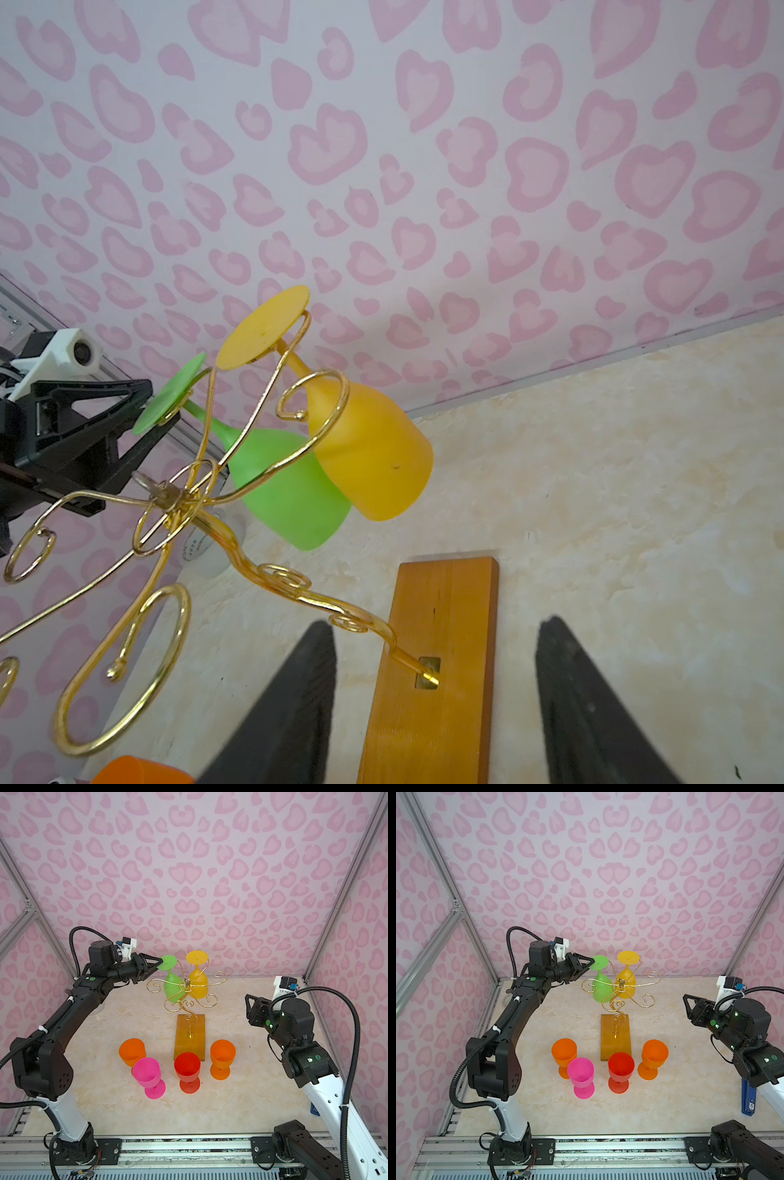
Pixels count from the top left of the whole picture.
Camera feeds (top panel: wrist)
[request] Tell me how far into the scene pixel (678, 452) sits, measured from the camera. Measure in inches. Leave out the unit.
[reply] 16.9
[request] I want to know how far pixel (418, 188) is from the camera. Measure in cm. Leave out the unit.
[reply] 50.2
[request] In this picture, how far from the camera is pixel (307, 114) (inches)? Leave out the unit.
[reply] 19.0
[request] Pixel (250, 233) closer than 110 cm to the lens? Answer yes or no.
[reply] yes
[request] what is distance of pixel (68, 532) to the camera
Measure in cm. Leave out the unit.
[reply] 76.8
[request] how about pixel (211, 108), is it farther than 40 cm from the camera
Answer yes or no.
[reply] yes
